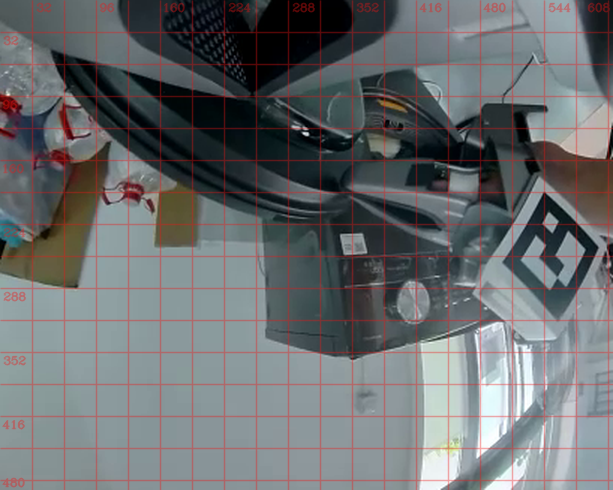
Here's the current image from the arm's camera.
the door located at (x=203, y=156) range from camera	11.3 cm
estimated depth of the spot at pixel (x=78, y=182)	72.6 cm
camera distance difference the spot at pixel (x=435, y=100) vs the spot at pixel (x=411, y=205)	55.0 cm
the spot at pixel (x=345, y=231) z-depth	34.4 cm
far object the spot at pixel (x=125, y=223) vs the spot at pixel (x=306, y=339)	The spot at pixel (x=125, y=223)
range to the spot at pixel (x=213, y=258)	94.8 cm
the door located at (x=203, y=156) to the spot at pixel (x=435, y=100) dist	93.7 cm
